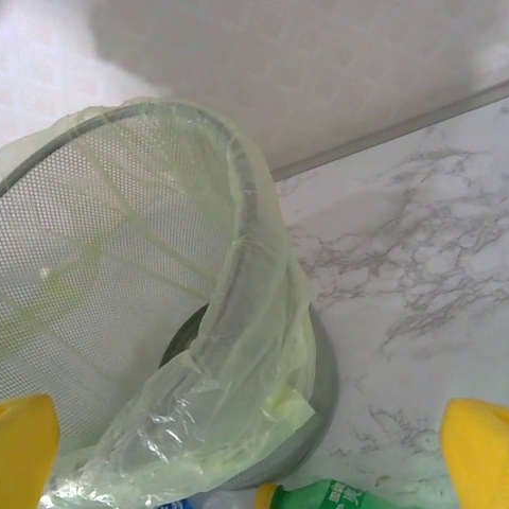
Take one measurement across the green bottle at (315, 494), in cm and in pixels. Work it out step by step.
True size ≈ 9.7 cm
Edges: (257, 494), (372, 494)
Size in pixels = 372 - 257 = 115 px
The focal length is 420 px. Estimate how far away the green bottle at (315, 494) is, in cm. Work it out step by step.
Distance = focal length × true size / size in pixels = 420 × 9.7 / 115 = 35.4 cm
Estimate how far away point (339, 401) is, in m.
0.42
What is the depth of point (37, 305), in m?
0.37
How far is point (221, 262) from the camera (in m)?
0.46
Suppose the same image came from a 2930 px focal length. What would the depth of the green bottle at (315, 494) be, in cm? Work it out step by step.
Distance = focal length × true size / size in pixels = 2930 × 9.7 / 115 = 247.1 cm
